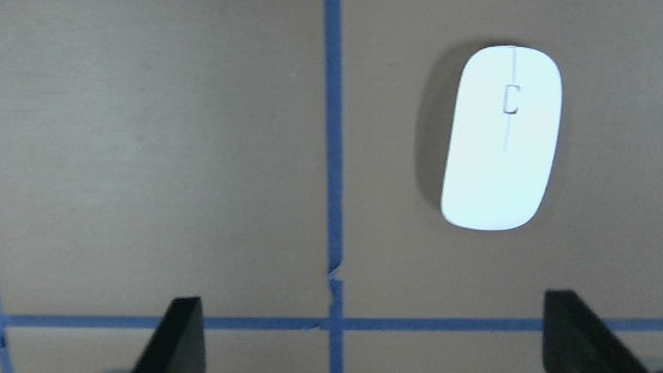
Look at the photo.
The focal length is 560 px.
the mouse maximum length:
112 mm.
required jaw opening for the mouse:
58 mm.
